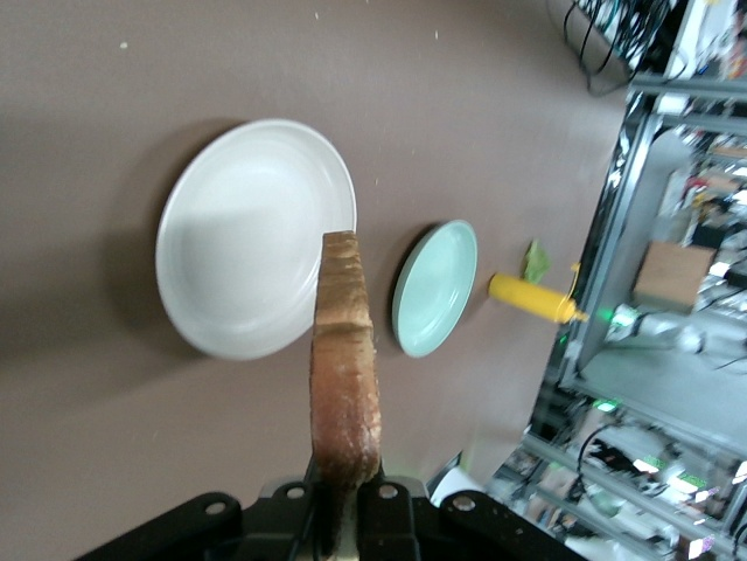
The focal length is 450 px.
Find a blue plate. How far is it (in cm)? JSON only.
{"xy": [437, 277], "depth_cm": 67.6}
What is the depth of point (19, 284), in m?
0.267
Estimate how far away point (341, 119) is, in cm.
43.1
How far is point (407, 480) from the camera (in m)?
0.126
